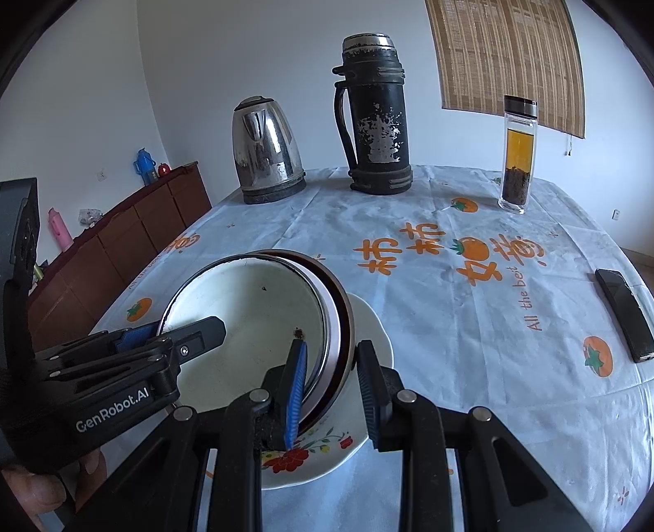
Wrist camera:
The camera is separated from the steel kettle at 267,149 by 50 centimeters.
From the viewpoint of this photo, the white enamel bowl at 252,310 is 17 centimeters away.
A string stretched from the dark red bowl at 345,327 to the steel kettle at 267,149 would measure 49 centimeters.
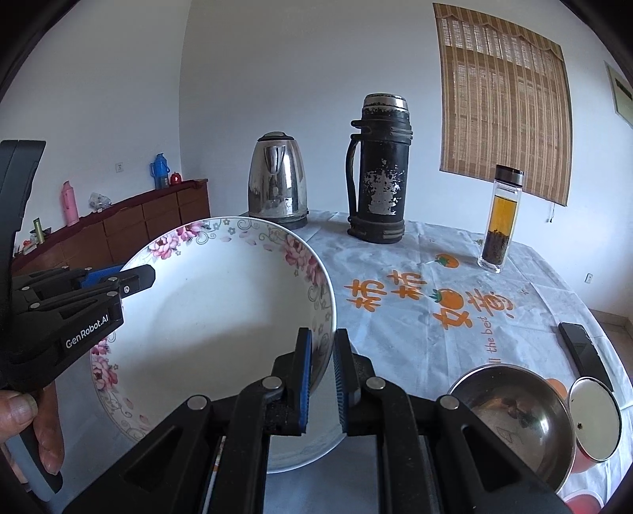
The camera is separated from the spot at 355,271 by 40 centimeters.
From the viewpoint of this photo, the spot at 280,107 is 162 centimeters away.
A string stretched from the spot at 280,107 to the spot at 375,144 would measure 166 centimeters.
